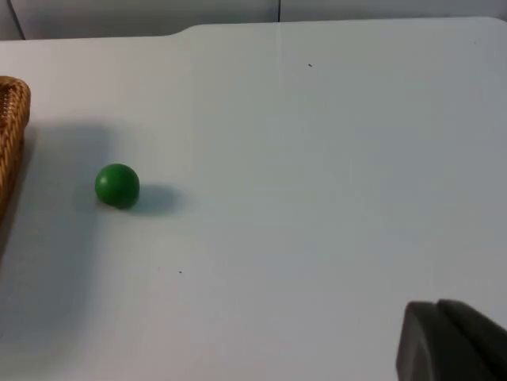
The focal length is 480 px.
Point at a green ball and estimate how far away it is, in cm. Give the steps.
Pixel: (117, 186)
Opposite edges: (117, 163), (117, 209)
Size in pixels = 209 - 163 = 46 px
Actual size ≈ 4.4 cm
Distance from the camera = focal length × actual size / size in pixels = 480 × 4.4 / 46 = 45.9 cm
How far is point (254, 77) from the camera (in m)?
0.65
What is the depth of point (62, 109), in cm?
60.0
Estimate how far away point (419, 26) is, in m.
0.73
